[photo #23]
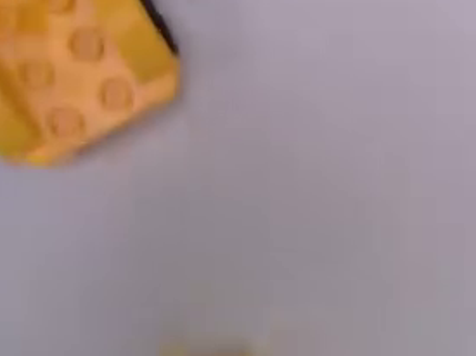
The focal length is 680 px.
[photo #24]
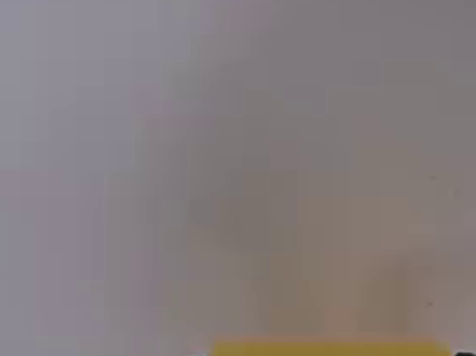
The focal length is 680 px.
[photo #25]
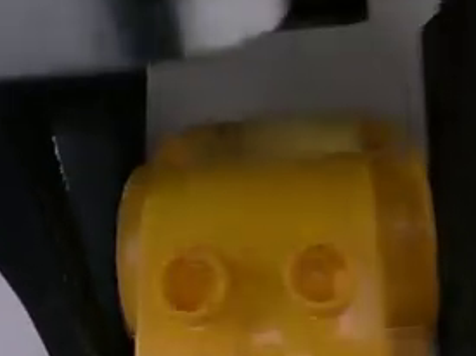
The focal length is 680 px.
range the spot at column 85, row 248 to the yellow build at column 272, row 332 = 37mm
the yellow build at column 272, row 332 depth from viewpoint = 92mm
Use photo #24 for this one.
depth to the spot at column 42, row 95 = 115mm
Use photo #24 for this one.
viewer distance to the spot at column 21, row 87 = 115mm
